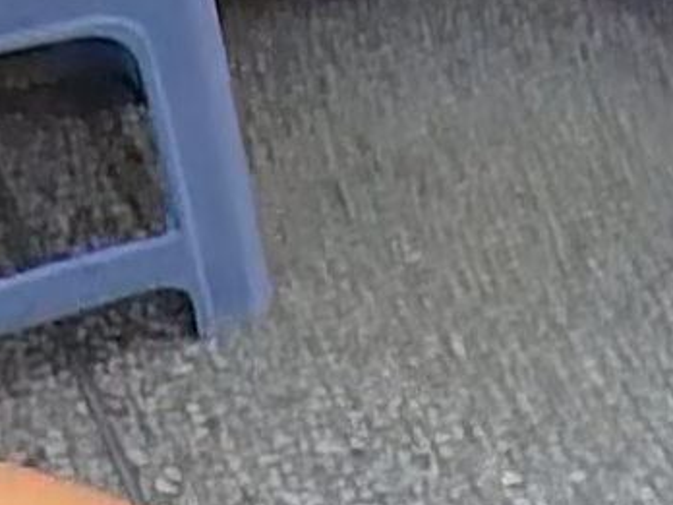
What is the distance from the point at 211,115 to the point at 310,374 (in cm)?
16.8

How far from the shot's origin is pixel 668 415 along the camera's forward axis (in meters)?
0.853

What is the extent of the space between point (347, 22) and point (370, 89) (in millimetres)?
99

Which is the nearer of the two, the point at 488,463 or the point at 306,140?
the point at 488,463

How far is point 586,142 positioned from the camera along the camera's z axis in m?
1.048

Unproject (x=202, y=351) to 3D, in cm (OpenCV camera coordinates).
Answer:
(-8.1, 5.9, 90.2)

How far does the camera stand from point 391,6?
122.5 centimetres

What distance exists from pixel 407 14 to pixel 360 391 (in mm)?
450

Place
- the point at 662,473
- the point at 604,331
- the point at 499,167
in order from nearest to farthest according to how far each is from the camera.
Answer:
the point at 662,473 < the point at 604,331 < the point at 499,167

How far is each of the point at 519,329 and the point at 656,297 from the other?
0.317ft

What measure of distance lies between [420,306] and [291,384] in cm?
10.3

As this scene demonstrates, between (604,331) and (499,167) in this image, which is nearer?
(604,331)

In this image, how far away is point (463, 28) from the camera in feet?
3.848

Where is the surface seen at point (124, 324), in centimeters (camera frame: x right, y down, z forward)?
(-12.8, 4.3, 90.9)

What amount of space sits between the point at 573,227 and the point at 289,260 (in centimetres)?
19.9

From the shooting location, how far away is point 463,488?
81.6cm

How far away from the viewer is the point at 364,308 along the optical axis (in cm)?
93.1

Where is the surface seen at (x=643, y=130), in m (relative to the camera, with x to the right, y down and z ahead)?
(0.227, -0.090, 1.062)

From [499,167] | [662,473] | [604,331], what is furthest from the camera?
[499,167]

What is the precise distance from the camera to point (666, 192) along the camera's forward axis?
3.341ft

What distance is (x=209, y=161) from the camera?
0.883 meters

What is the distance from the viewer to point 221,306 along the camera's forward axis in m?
0.931

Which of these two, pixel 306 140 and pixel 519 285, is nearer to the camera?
pixel 519 285
